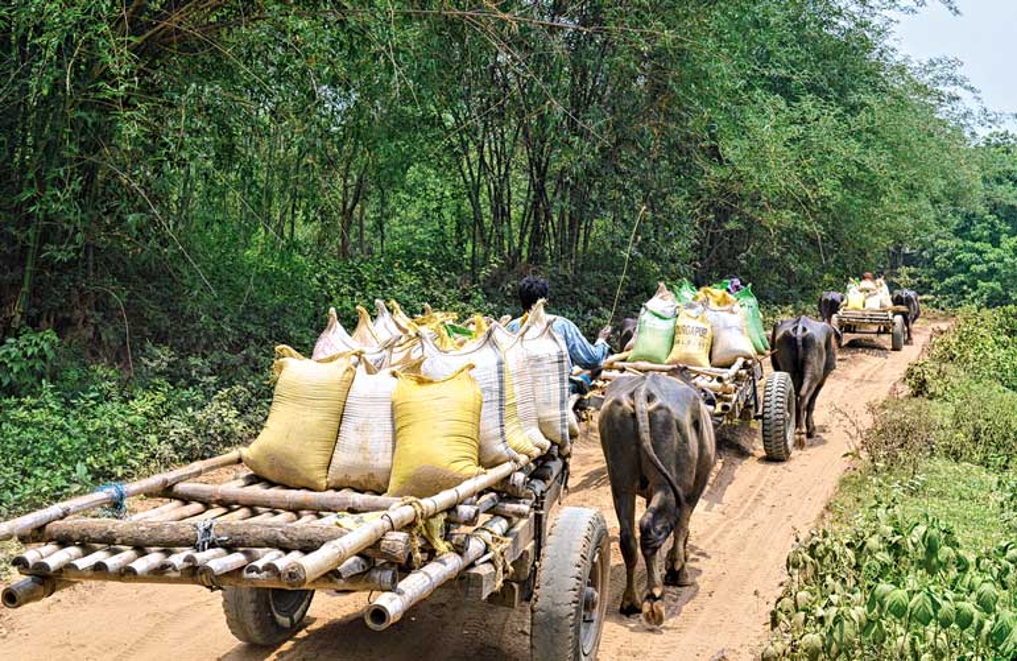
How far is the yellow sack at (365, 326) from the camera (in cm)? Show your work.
Endpoints: (356, 306), (371, 347)
Physical span ~ 26.6 cm
Span in pixels = sqrt((371 - 356)**2 + (347 - 306)**2) = 44 px
Focal length ~ 940 px
Depth = focal length * physical span / span in pixels = 940 * 26.6 / 44 = 568.3 cm
